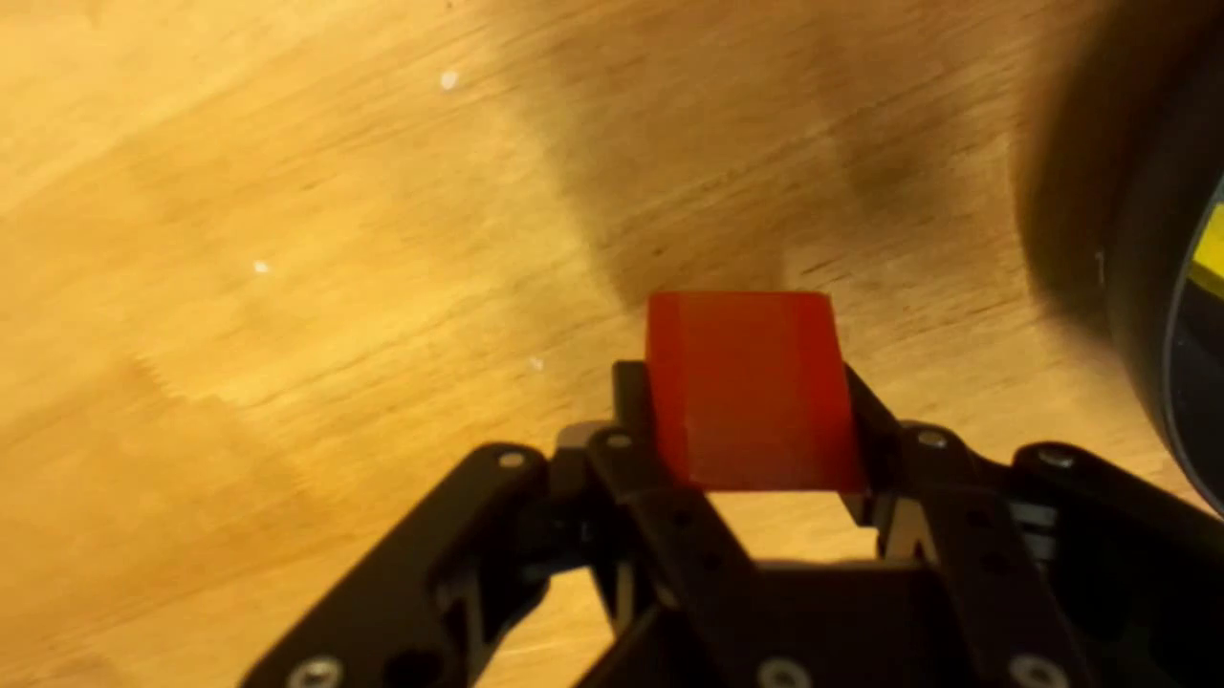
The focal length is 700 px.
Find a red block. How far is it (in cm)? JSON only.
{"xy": [752, 382], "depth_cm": 14.7}
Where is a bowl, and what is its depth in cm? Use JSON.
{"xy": [1142, 276], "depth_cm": 14.8}
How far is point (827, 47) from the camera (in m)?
0.179
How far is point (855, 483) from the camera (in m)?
0.139
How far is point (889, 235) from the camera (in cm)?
20.3
